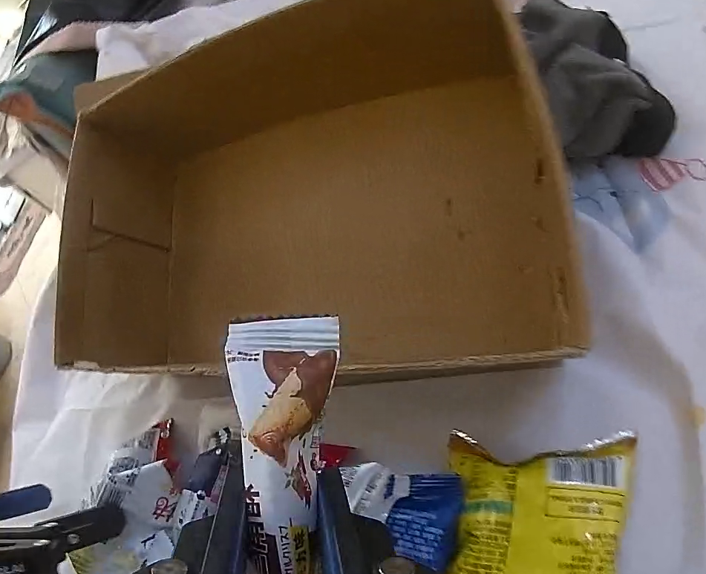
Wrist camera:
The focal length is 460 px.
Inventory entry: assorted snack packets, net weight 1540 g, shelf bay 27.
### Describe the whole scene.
An empty brown cardboard box sits on a white cloth, with a dark grey cloth item behind it. In front of it, a gripper holds a narrow, mostly white snack packet. Several other packets, including a blue one and a bright yellow one, lie along the near edge.

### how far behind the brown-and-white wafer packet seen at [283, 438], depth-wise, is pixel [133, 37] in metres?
0.439 m

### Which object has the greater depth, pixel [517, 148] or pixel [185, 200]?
pixel [185, 200]

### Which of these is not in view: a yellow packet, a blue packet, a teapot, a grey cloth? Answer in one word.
Teapot

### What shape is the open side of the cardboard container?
Roughly rectangular

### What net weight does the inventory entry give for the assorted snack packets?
The entry gives a net weight of 1540 g.

